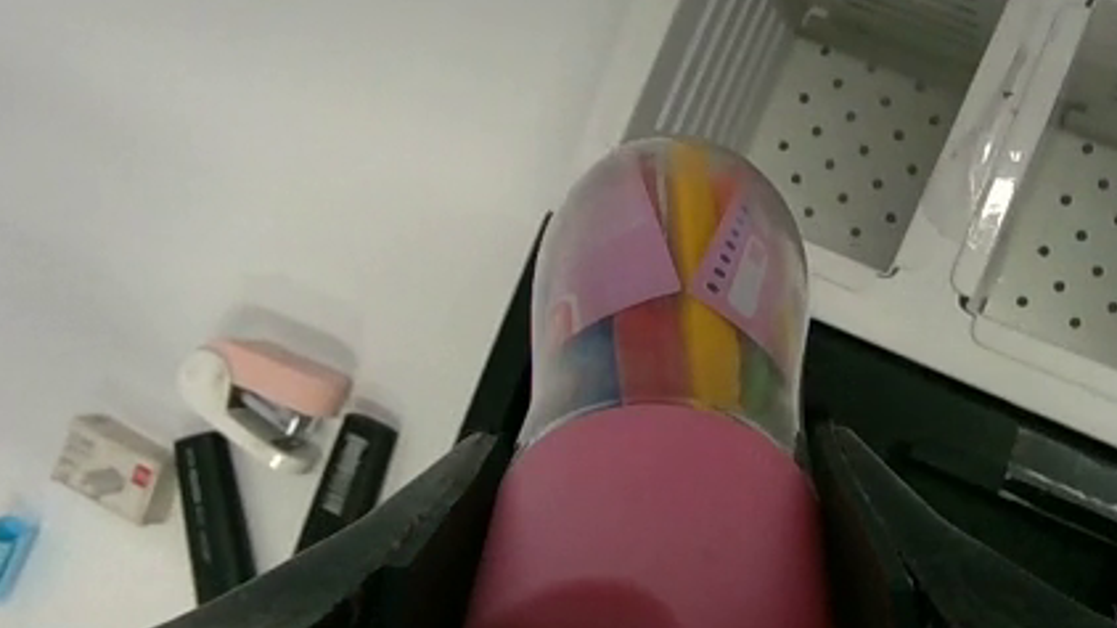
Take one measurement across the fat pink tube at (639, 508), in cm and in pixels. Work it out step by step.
Actual span ≈ 3.6 cm
Endpoints: (493, 520), (812, 495)
Apparent span = √((812 − 493)² + (520 − 495)²) = 320 px
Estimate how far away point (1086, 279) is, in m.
0.325
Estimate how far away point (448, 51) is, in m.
0.423
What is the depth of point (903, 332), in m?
0.241
